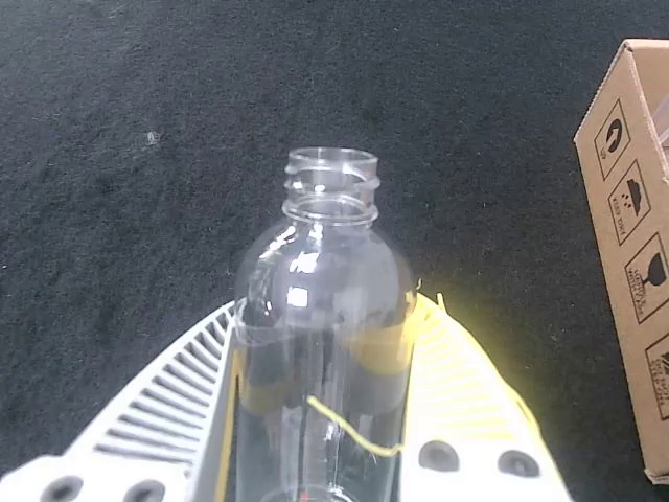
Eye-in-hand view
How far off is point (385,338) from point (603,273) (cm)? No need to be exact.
13 cm

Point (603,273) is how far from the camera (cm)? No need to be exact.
19 cm

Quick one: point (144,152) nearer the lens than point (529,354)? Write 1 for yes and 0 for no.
0

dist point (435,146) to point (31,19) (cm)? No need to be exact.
29 cm

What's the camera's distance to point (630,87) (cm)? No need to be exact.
18 cm

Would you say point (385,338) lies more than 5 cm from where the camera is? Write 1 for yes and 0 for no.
1

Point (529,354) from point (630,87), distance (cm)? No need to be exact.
11 cm

